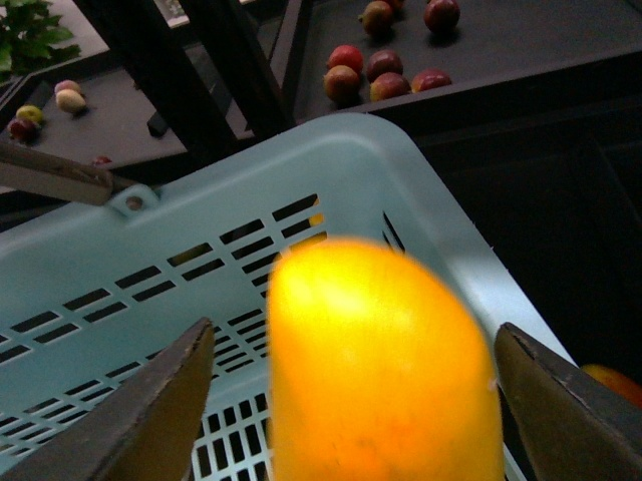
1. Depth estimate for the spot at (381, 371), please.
approximately 88mm
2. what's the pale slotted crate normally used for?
It's used for holding and carrying items such as produce.
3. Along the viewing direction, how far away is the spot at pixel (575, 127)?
approximately 592mm
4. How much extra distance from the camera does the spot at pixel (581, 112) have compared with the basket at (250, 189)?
approximately 396mm
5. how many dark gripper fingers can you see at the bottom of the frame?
Two fingers
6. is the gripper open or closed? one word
Open
